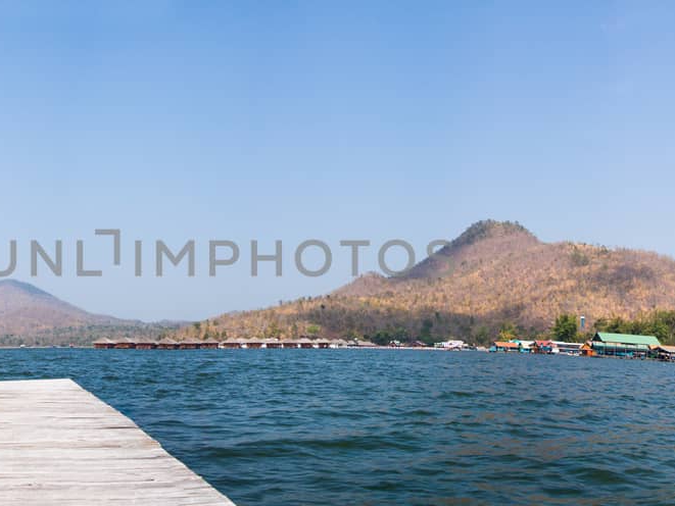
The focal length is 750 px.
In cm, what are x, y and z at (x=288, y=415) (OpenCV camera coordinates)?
(-177, 555, 2538)

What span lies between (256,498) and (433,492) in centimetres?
342

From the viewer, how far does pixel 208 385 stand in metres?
41.3

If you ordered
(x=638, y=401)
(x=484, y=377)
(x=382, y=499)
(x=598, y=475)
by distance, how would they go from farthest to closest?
(x=484, y=377)
(x=638, y=401)
(x=598, y=475)
(x=382, y=499)

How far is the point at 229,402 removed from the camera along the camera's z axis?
30349 mm

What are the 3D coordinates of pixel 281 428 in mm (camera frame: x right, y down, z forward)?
(-1721, 5150, 21729)

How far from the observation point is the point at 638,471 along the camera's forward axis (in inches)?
706

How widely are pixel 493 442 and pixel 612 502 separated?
22.4 ft

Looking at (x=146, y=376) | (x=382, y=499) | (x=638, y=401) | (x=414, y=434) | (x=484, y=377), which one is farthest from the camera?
(x=484, y=377)

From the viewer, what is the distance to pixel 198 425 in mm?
22221

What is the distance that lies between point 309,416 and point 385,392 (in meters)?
13.7

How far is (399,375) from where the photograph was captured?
57.8m

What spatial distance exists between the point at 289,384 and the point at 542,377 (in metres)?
28.5

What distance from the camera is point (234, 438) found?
19.7 metres

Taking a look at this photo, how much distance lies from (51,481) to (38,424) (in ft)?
16.7

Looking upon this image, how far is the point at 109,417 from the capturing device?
1389cm

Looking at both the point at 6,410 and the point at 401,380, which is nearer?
the point at 6,410

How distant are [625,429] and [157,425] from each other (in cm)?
1511

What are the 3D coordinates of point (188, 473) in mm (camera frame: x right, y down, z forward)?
(-1742, 2563, 8444)

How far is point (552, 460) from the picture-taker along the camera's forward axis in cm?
1858

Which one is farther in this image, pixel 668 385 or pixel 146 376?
pixel 668 385

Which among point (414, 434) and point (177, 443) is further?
point (414, 434)

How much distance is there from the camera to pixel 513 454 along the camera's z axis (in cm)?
1929
